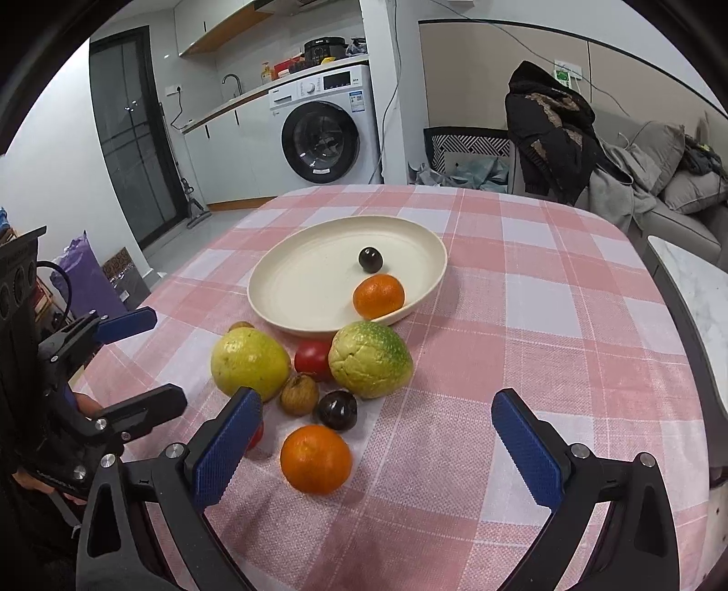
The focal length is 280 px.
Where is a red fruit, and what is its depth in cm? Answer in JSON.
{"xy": [312, 353], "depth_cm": 18.2}
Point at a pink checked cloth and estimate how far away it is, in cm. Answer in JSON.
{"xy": [547, 306], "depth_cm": 22.1}
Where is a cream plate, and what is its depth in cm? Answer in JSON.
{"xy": [304, 282], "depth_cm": 28.4}
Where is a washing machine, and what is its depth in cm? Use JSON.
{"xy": [309, 130], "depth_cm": 131.0}
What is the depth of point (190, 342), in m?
0.243
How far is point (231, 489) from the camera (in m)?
0.137
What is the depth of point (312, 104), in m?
1.077
